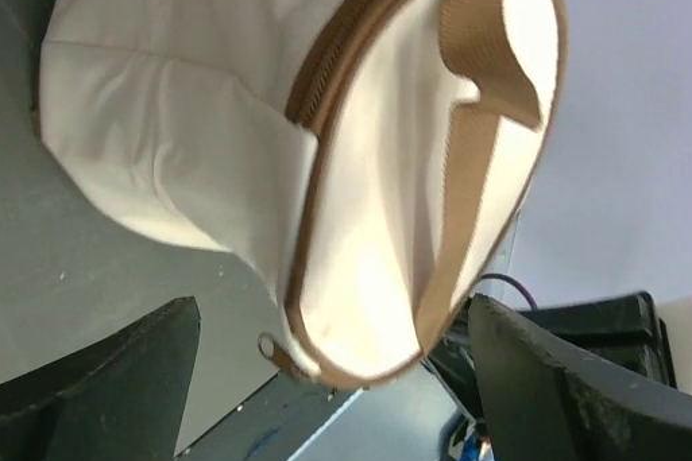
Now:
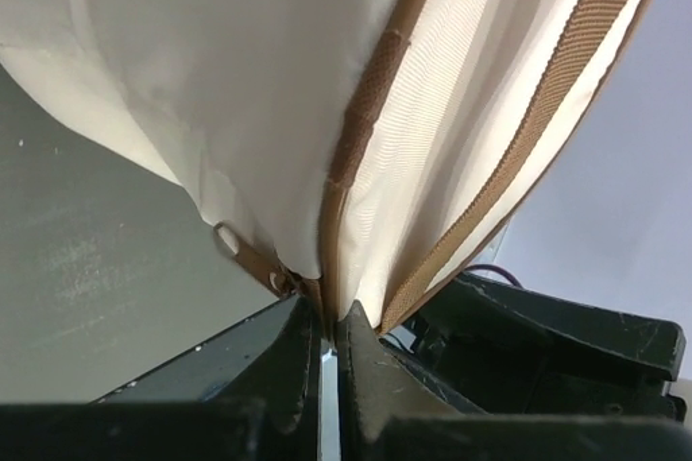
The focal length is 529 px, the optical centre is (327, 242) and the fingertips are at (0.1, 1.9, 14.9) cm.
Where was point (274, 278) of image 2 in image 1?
[293, 369]
